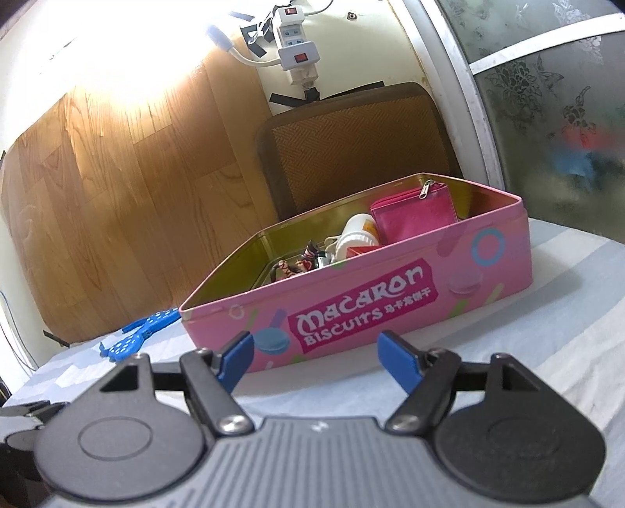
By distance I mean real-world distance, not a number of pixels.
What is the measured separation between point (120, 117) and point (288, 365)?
0.550 meters

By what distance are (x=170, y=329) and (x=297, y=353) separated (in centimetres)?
29.0

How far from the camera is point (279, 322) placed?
0.695ft

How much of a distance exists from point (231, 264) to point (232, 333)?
0.166 metres

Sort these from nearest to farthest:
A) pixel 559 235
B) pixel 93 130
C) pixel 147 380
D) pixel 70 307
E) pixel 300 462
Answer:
pixel 300 462 < pixel 147 380 < pixel 559 235 < pixel 93 130 < pixel 70 307

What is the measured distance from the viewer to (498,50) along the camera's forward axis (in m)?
0.311

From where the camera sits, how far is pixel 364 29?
0.440m

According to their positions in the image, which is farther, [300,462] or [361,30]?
[361,30]

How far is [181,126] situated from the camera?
1.439 feet

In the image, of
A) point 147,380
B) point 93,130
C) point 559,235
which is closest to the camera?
point 147,380

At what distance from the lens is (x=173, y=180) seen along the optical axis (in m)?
0.469

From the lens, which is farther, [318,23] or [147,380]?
[318,23]

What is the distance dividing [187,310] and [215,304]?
31mm

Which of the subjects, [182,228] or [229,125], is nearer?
[229,125]

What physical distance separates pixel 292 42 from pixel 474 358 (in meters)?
0.542

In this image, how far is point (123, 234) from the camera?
0.481 meters

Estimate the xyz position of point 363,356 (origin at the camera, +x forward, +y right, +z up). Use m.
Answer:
(0.204, 0.031, -0.063)

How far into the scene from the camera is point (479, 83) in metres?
0.407

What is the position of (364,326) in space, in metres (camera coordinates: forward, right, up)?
(0.209, 0.032, -0.042)

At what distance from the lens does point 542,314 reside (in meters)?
0.158

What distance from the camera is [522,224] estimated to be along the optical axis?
175 millimetres

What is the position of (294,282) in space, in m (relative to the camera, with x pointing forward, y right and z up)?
(0.199, -0.017, -0.009)

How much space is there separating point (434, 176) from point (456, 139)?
203mm
